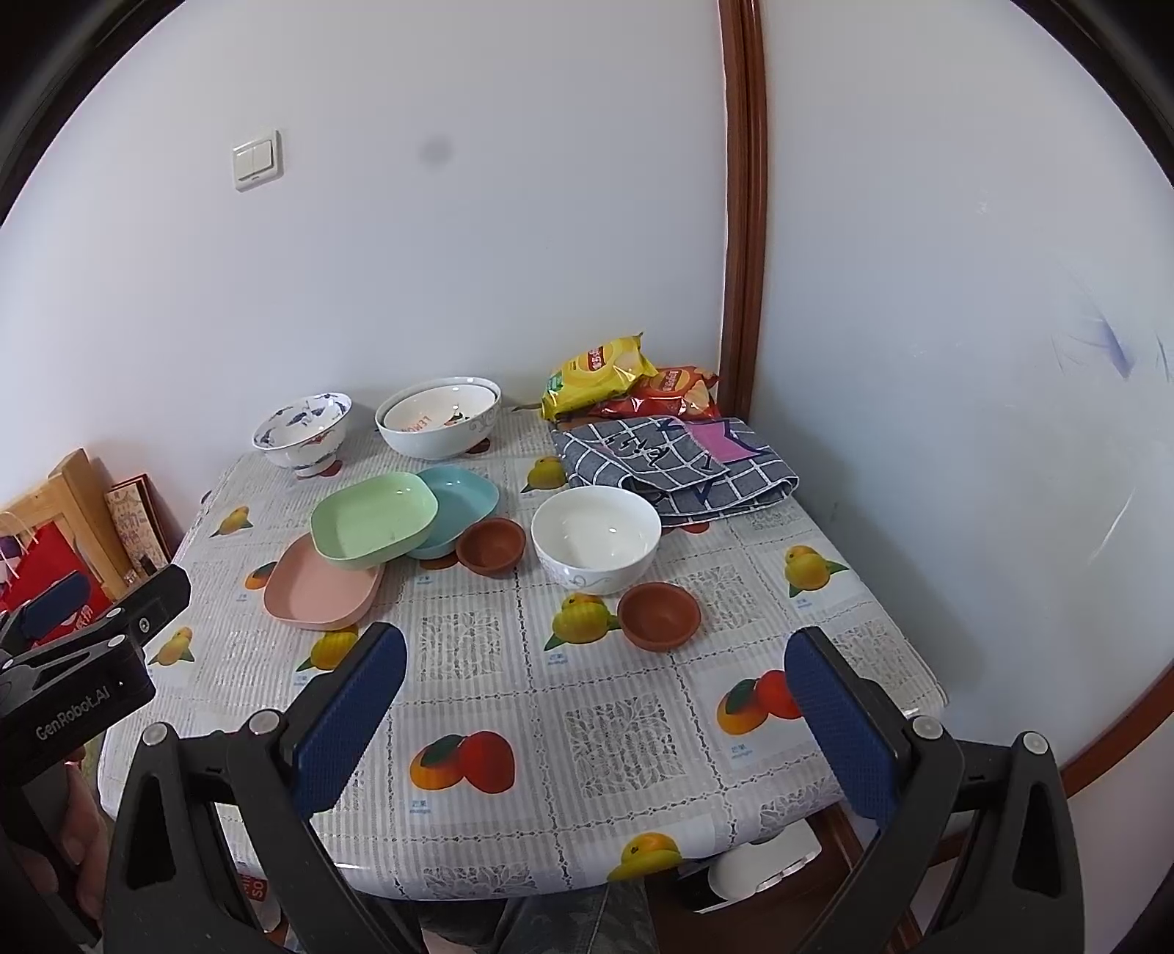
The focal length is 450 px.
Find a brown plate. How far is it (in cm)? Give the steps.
Pixel: (658, 614)
Opposite edges: (618, 616), (700, 616)
Apparent size = 700 - 618 = 82 px
Physical size ≈ 7.1 cm
Depth = focal length × physical size / apparent size = 450 × 7.1 / 82 = 39.0 cm
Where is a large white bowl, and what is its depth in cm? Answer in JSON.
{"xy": [287, 432], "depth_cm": 63.6}
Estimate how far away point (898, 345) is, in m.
0.444
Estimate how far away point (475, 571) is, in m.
0.431
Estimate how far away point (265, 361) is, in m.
0.612
